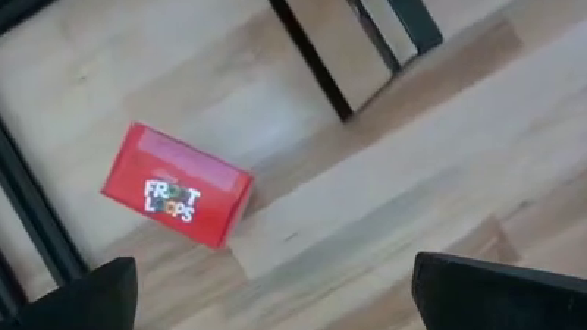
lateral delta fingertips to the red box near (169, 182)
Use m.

Maybe 0.042 m to the left.

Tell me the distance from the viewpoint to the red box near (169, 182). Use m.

I'd estimate 0.244 m.

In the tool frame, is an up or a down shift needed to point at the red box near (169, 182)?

Shift down.

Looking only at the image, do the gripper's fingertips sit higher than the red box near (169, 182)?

No.

